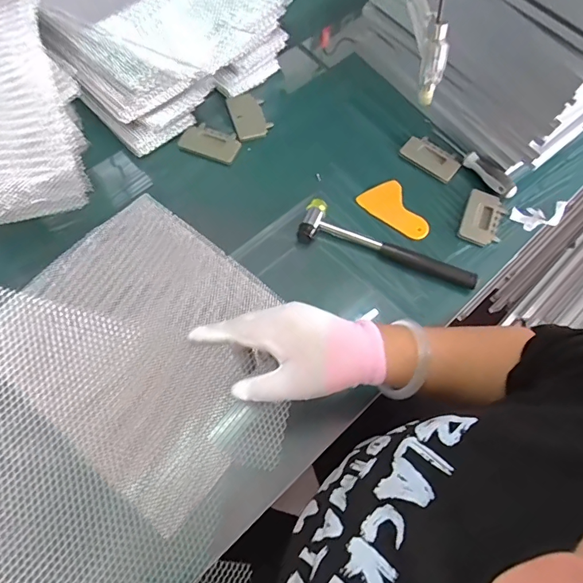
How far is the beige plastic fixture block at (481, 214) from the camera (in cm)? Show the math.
Endpoints: (490, 194), (475, 244)
Physical size ≈ 7.5 cm
Size in the image = √((490 − 475)² + (244 − 194)²) = 52 px
Focal length ≈ 440 px
Depth = focal length × physical size / size in the image = 440 × 7.5 / 52 = 63.5 cm
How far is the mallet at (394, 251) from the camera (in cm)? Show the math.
Endpoints: (306, 207), (474, 288)
Physical size ≈ 25.2 cm
Size in the image = √((474 − 306)² + (288 − 207)²) = 187 px
Depth = focal length × physical size / size in the image = 440 × 25.2 / 187 = 59.3 cm
